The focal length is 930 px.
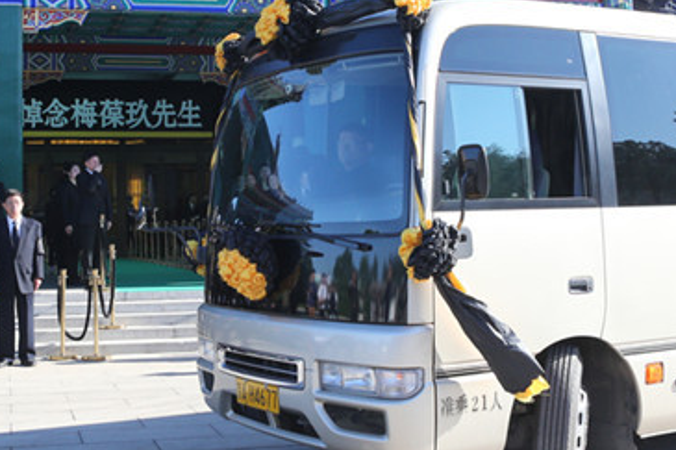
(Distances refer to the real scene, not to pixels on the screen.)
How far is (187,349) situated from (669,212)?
259 inches

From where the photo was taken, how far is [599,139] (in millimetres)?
5225

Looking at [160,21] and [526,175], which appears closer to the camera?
[526,175]

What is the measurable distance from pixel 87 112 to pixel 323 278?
12.6m

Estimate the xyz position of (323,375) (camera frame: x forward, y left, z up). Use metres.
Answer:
(4.72, 0.08, -0.74)

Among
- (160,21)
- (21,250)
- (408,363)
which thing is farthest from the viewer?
(160,21)

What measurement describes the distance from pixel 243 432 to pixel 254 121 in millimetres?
2517

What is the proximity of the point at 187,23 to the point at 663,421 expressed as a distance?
1116 centimetres

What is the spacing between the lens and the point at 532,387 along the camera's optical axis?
4.52 m

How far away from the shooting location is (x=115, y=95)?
16.5 m

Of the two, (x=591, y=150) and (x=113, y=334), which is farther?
(x=113, y=334)

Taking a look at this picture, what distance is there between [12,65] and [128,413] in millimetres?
5649

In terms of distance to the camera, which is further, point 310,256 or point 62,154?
point 62,154

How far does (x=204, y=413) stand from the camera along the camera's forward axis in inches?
295

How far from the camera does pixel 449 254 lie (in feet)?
14.3

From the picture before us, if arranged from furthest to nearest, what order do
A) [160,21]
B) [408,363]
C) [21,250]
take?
[160,21] > [21,250] > [408,363]

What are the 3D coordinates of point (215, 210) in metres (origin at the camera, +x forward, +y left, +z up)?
(5.71, 0.75, 0.09)

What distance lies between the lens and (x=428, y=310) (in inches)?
178

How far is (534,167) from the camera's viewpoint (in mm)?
5007

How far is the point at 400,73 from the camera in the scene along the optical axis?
474 cm

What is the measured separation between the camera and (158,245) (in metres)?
17.7

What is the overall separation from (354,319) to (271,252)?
634mm

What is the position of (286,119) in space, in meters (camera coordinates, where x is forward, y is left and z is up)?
(5.25, 0.30, 0.60)
